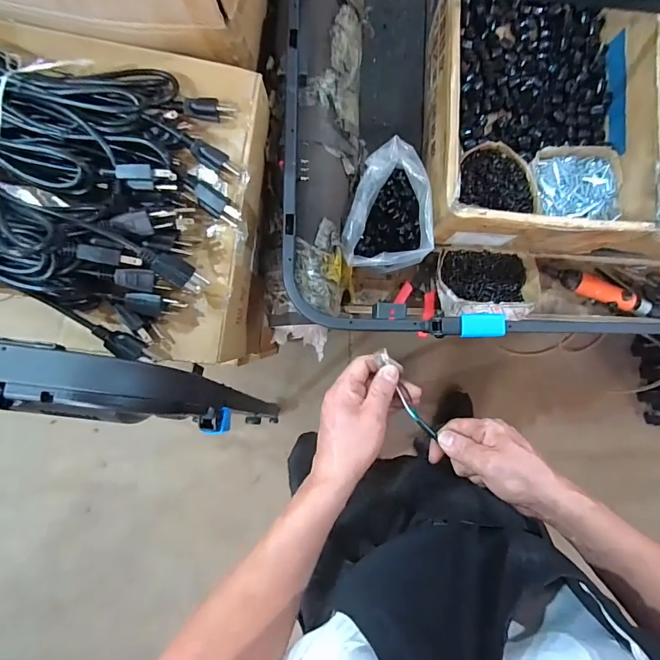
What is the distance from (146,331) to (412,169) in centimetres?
40.7

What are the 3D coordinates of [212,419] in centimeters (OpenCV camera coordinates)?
(-13.7, 10.7, 53.6)

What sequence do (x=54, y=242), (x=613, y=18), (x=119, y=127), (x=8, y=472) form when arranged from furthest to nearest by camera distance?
(x=8, y=472) → (x=613, y=18) → (x=119, y=127) → (x=54, y=242)

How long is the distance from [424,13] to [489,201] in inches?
15.57

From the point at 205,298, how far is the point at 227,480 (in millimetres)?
1107

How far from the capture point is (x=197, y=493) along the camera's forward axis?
1.442 meters

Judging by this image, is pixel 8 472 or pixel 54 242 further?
pixel 8 472

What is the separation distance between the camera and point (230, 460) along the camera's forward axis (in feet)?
4.716

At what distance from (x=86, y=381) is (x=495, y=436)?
39.3 cm

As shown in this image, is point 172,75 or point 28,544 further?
point 28,544

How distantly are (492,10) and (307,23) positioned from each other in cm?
40.6

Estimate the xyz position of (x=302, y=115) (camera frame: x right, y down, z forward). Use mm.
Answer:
(-33, -283, 543)

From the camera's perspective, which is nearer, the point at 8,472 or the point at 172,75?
the point at 172,75

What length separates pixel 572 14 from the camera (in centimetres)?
70.1

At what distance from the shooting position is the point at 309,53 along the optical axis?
1.784 feet

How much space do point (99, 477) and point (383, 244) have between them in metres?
1.284

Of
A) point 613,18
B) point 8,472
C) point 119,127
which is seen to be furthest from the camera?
point 8,472

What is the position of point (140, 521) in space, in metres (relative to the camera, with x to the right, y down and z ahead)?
(-0.599, 0.615, 1.482)

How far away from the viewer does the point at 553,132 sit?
695 millimetres

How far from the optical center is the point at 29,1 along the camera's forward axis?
43.8cm

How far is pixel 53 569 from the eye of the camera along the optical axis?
1475mm

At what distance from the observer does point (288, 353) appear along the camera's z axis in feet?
4.532

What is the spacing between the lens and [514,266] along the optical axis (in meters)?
0.717
